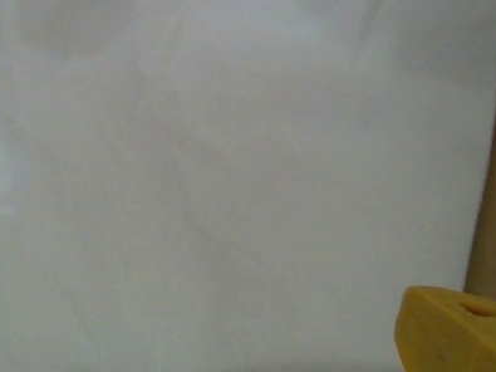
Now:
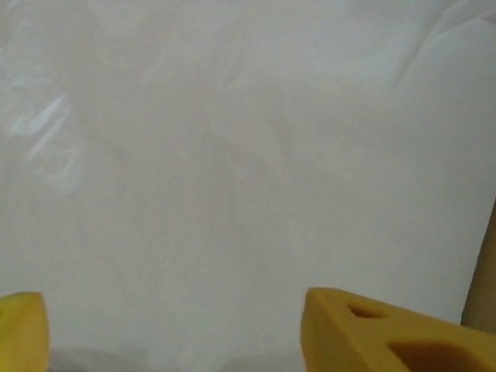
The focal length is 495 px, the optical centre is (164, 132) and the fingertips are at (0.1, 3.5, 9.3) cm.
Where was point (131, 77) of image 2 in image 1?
[53, 65]
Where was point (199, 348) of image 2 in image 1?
[168, 368]
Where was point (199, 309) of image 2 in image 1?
[163, 325]
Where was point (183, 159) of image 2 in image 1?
[124, 154]
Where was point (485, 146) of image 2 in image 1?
[470, 105]
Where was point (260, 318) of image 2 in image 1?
[234, 328]
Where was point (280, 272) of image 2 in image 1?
[251, 274]
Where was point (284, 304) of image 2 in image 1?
[259, 310]
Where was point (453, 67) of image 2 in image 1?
[425, 16]
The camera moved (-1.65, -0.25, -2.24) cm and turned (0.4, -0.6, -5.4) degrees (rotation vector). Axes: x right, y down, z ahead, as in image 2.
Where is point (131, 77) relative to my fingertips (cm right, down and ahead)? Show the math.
Same point in image 1: (53, 65)
Lens distortion: small
Without the rotation = (53, 65) rotated by (-0.4, 0.6, 5.4) degrees = (65, 59)
Parallax in x = 65 − 131 = -66 px
Pixels from centre = 65 − 164 = -99 px
Depth = (focal length × move right − pixels from centre × move ahead) / parallax = (495 × (-1.65) − (-99) × (-2.24)) / (-66) = (-816.75 − 221.76) / (-66) = -1038.51 / (-66) = 15.7 cm
Right of the camera = (x − centre x) × depth / focal length = (131 − 164) × 15.7 / 495 = -1.0 cm
Down from the camera = (y − centre y) × depth / focal length = (77 − 132) × 15.7 / 495 = -1.7 cm
Offset = (right, down, depth) − fingertips = (-1.0, -1.7, 15.7) − (0.1, 3.5, 9.3) = (-1.1, -5.2, 6.4) cm
Between the fingers? no
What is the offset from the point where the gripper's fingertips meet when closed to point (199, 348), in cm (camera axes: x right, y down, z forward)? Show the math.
Same point in image 1: (168, 368)
Lens distortion: small
Without the rotation = (168, 368) rotated by (-0.4, 0.6, 5.4) degrees = (151, 372)
Parallax in x = 151 − 199 = -48 px
Pixels from centre = 151 − 164 = -13 px
Depth = (focal length × move right − pixels from centre × move ahead) / parallax = (495 × (-1.65) − (-13) × (-2.24)) / (-48) = (-816.75 − 29.12) / (-48) = -845.87 / (-48) = 17.6 cm
Right of the camera = (x − centre x) × depth / focal length = (199 − 164) × 17.6 / 495 = 1.2 cm
Down from the camera = (y − centre y) × depth / focal length = (348 − 132) × 17.6 / 495 = 7.7 cm
Offset = (right, down, depth) − fingertips = (1.2, 7.7, 17.6) − (0.1, 3.5, 9.3) = (1.1, 4.2, 8.3) cm
Between the fingers? no
